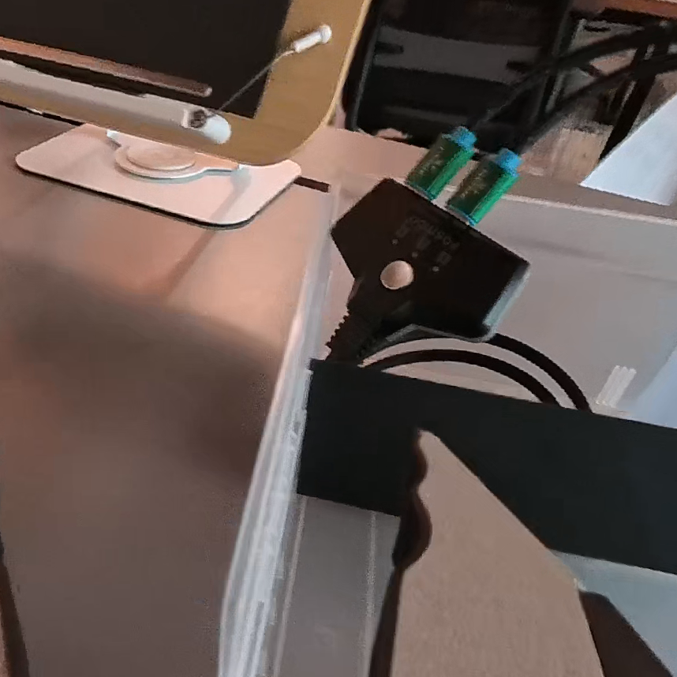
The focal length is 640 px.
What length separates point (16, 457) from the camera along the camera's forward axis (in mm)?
284

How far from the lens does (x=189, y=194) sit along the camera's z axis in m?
0.568

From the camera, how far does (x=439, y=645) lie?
77 millimetres

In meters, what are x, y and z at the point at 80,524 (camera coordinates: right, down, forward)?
(-0.115, 0.082, 0.259)

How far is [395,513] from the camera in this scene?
0.989ft

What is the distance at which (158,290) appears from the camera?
438mm

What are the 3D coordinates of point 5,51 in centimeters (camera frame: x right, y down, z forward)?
(-23.8, -19.9, 46.8)

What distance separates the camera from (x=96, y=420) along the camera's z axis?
31.8cm

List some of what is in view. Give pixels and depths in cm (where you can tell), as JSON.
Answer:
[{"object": "black switch", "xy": [439, 264], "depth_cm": 32.7}, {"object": "bin wall", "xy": [271, 547]}]

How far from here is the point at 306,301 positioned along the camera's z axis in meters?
0.255

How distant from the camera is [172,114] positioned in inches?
17.43
